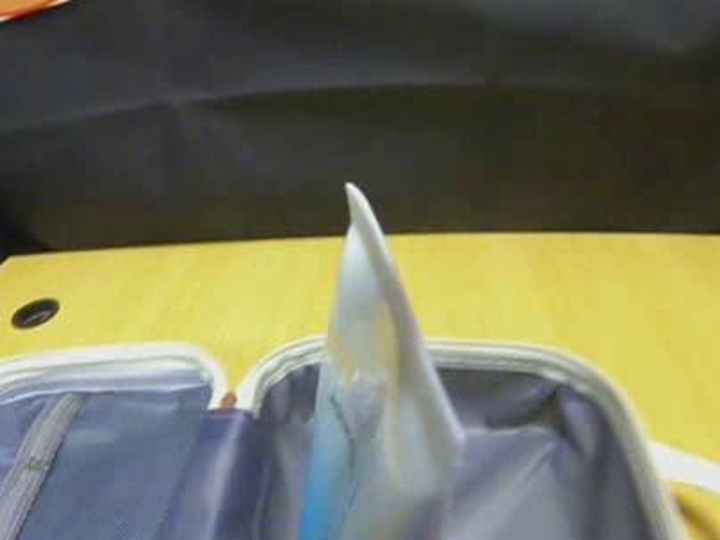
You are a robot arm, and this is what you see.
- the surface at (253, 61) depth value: 0.47 meters
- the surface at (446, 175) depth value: 0.52 meters
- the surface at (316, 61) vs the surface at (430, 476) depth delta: 0.38 meters
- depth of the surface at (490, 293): 0.47 meters
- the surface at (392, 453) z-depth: 0.09 meters
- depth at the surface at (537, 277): 0.49 meters
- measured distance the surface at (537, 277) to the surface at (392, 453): 0.43 meters
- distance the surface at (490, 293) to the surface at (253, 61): 0.31 meters
